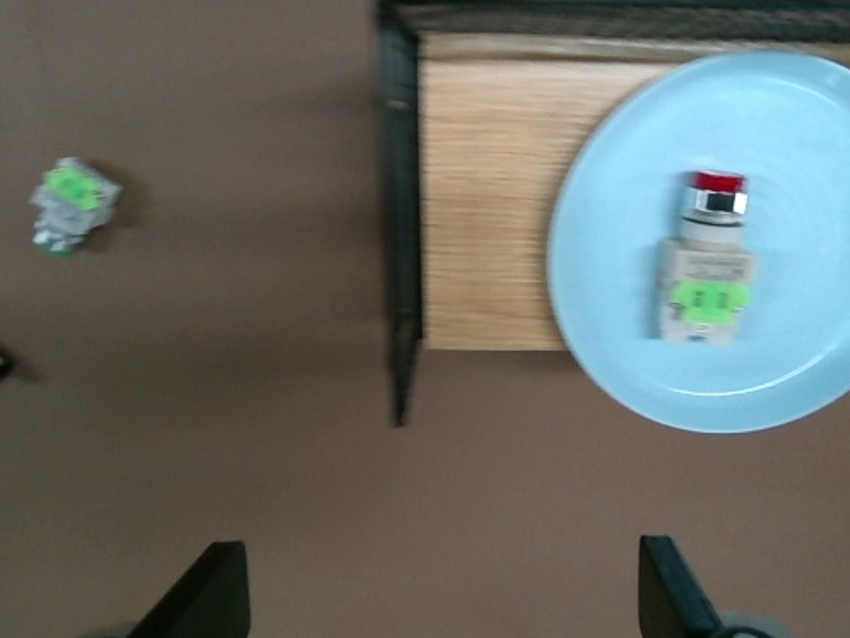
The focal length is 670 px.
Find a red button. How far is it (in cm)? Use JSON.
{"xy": [710, 277], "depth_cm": 29.9}
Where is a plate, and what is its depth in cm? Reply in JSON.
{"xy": [826, 330], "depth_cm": 33.7}
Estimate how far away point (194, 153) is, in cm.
46.3
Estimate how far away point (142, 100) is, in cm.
45.2
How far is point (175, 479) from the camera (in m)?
0.542
